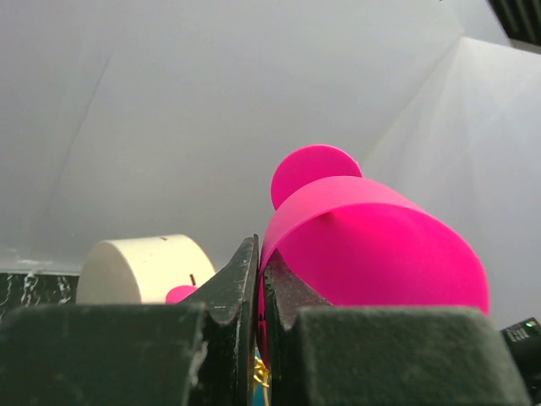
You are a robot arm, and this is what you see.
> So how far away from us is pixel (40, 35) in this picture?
Roughly 521 millimeters.
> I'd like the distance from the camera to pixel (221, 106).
Roughly 743 millimeters.
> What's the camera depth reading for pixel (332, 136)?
Roughly 948 millimeters.
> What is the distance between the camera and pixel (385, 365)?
Roughly 30 millimeters.
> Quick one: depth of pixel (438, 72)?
Roughly 914 millimeters.
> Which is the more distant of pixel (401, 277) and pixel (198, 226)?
Pixel (198, 226).
